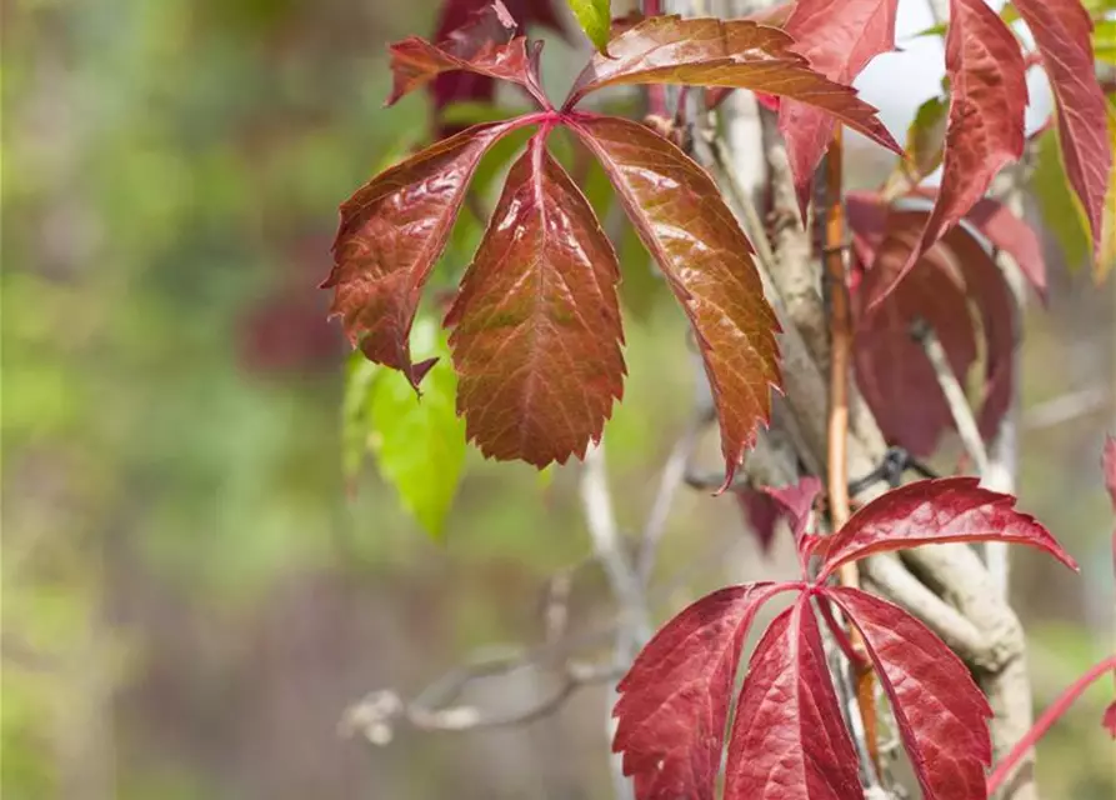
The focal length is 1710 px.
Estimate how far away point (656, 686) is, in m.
0.33
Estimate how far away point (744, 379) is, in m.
0.31
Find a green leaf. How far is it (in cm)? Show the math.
Location: (419, 433)
Edge pixels: (416, 323), (434, 535)
Size in the image = sqrt((434 - 416)**2 + (535 - 323)**2) = 213 px
Actual size ~ 5.6 cm
Distance from the camera = focal length * actual size / size in the image = 1710 * 5.6 / 213 = 45.0 cm
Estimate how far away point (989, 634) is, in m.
0.38
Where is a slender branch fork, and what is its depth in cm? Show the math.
Location: (842, 411)
Edge pixels: (837, 131), (877, 766)
Size in the image = sqrt((877 - 837)**2 + (766 - 131)**2) = 636 px
Actual size ~ 13.9 cm
Distance from the camera = focal length * actual size / size in the image = 1710 * 13.9 / 636 = 37.4 cm
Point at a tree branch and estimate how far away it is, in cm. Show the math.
Location: (464, 715)
Edge pixels: (339, 725), (621, 670)
Size in the image = sqrt((621 - 339)**2 + (725 - 670)**2) = 287 px
Actual size ~ 8.9 cm
Distance from the camera = focal length * actual size / size in the image = 1710 * 8.9 / 287 = 53.0 cm
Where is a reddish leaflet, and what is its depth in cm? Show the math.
Location: (937, 306)
Edge pixels: (920, 454), (932, 194)
Size in the image = sqrt((932 - 920)**2 + (454 - 194)**2) = 260 px
Actual size ~ 6.3 cm
Distance from the camera = focal length * actual size / size in the image = 1710 * 6.3 / 260 = 41.4 cm
